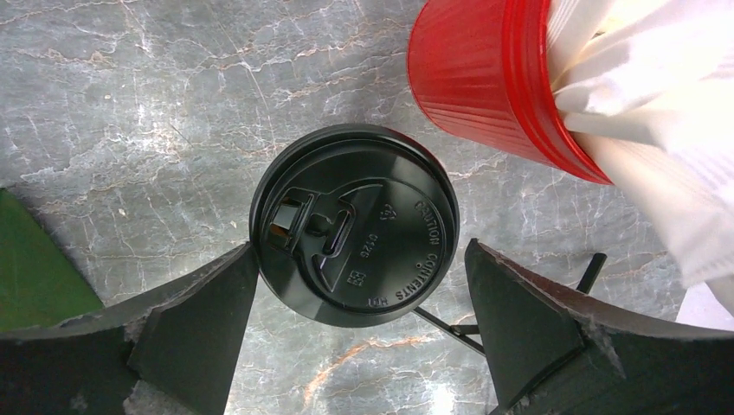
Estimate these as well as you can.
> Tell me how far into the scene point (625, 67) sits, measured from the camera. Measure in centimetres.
I'd say 8.3 centimetres.
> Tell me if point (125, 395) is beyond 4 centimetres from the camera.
Yes.
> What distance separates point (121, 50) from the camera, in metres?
0.221 metres, roughly.
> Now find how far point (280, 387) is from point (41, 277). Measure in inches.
Estimated: 7.4 inches.
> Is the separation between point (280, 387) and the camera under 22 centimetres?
No.
